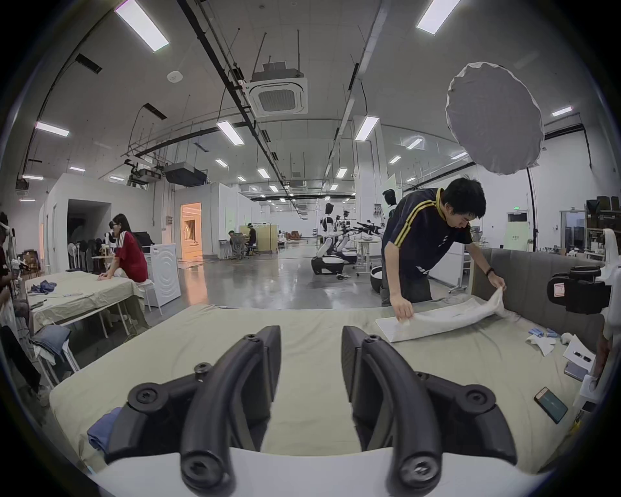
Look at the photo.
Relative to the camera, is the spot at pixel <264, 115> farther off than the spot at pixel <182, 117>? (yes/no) No.
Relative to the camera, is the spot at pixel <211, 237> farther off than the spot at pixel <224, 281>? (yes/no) Yes.
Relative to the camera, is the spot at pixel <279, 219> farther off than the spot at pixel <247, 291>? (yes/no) Yes.
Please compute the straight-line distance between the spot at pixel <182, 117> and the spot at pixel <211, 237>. 4.69 m.
